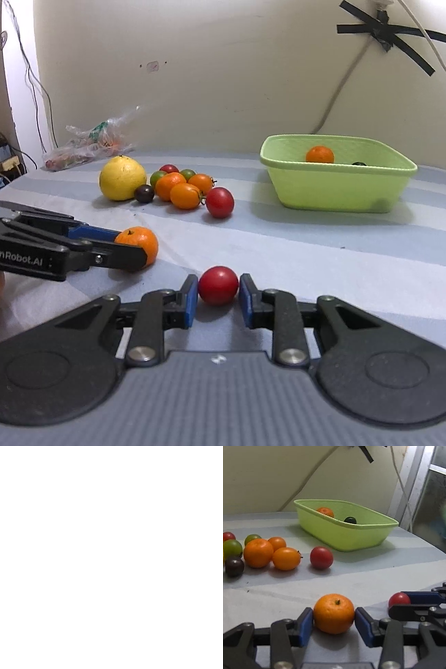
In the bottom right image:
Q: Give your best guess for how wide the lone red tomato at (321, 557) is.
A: 3.0 centimeters.
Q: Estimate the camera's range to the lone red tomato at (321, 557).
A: 23.2 centimeters.
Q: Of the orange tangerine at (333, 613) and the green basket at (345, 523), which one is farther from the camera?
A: The green basket.
